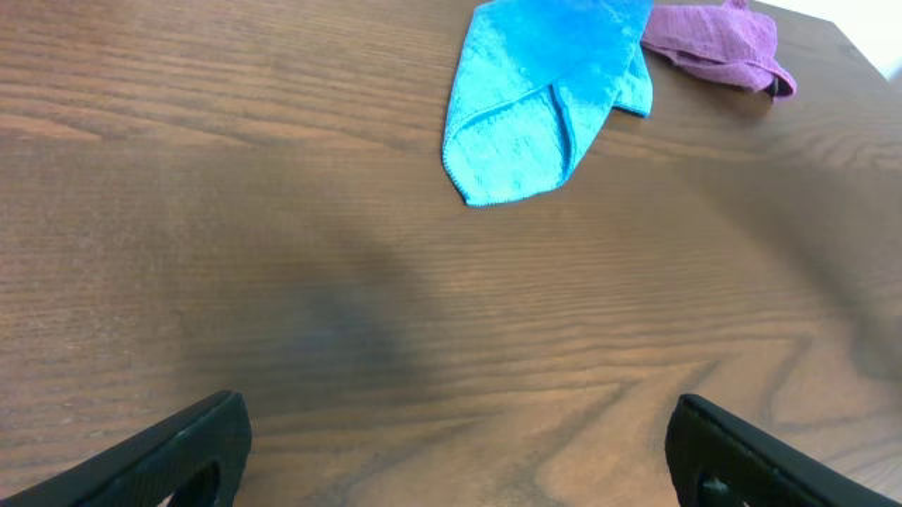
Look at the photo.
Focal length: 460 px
Prompt: Do the fingers need to come up or go down in the wrist cam's view to aim at the cloth at (553,62)?
Response: For the jaws to point directly at the cloth at (553,62), the camera frame direction is up.

Prompt: Find the left/right offset of the cloth at (553,62) relative to the tips of the gripper.
Response: The left/right displacement of the cloth at (553,62) relative to the tool tip is 3.5 in to the right.

Prompt: fingertips to the cloth at (553,62), forward component along the tool axis only?
Response: Ignoring sideways offset, the cloth at (553,62) is ahead of the fingertips along the gripper's axis by 14.8 in.

